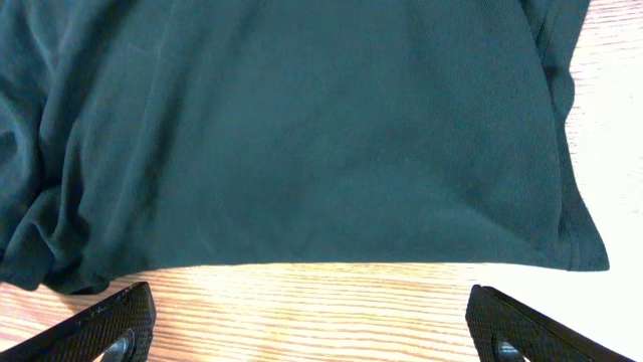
<question>what move, relative to the hand itself, reaches the black garment at [233, 132]
A rough figure will do. Say it as you would aloud.</question>
<answer>three inches to the left; zero inches up; seven inches forward</answer>
